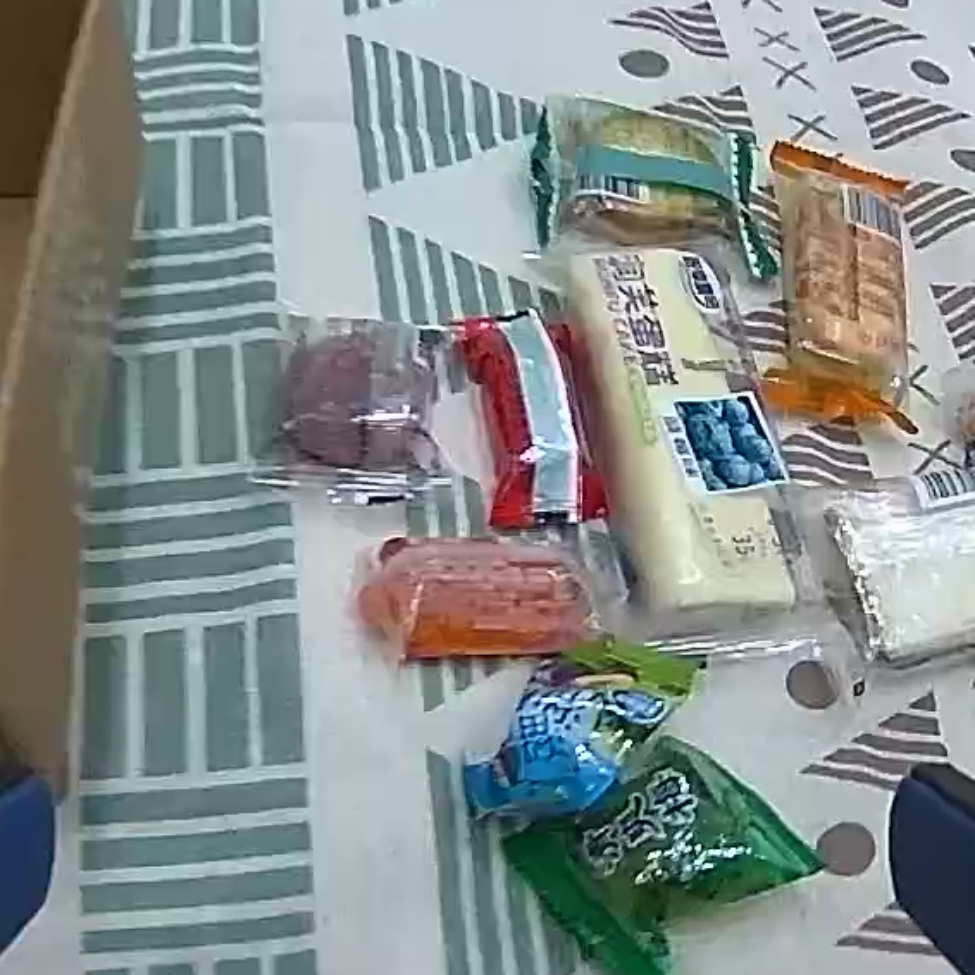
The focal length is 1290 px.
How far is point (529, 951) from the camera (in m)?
0.29
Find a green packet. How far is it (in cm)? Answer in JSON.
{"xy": [679, 838], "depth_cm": 27.8}
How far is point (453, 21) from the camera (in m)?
0.44
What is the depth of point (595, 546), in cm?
34.6
